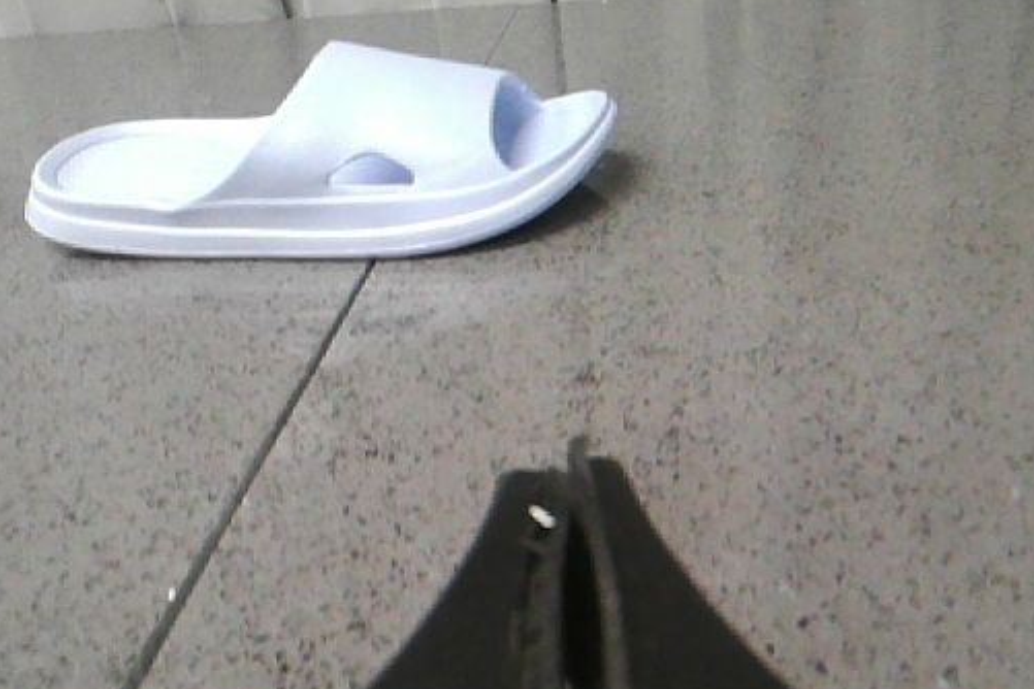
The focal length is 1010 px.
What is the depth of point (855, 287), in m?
0.323
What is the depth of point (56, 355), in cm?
33.4
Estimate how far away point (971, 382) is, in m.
0.272
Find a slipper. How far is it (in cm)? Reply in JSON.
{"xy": [393, 155], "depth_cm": 37.0}
